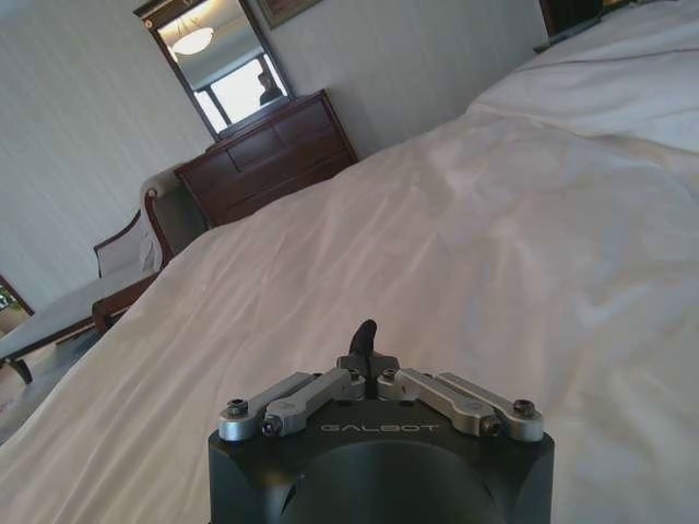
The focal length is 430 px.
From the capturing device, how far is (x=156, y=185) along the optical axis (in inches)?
105.92

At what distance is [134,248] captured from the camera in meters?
3.452

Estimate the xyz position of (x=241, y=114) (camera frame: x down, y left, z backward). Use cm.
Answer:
(-113.8, 77.4, -318.4)

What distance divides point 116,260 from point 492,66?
329.2 centimetres

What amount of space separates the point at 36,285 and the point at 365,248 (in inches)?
161.75

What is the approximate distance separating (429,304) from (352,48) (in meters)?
3.008

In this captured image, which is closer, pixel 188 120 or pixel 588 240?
pixel 588 240

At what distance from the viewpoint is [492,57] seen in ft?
10.019

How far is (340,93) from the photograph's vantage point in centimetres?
315.4

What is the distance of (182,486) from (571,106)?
0.839m

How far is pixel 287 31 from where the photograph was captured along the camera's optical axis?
298.6cm

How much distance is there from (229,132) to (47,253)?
195.5 centimetres

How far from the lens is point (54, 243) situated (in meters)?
3.597

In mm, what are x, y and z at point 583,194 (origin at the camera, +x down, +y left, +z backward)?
(-89, -295, -528)

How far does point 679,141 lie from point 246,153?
262.7 cm

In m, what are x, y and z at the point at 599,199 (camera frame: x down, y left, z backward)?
(-0.080, -0.300, -0.504)

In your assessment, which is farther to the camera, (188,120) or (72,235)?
(72,235)

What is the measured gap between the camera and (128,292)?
161.7cm

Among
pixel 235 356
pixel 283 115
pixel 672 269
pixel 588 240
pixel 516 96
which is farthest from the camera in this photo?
pixel 283 115

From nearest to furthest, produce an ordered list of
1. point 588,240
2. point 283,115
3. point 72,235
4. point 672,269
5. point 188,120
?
point 672,269 → point 588,240 → point 283,115 → point 188,120 → point 72,235

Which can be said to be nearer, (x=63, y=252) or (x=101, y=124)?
(x=101, y=124)

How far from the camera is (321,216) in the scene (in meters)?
1.010

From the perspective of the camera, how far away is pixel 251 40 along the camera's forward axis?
2.988 meters
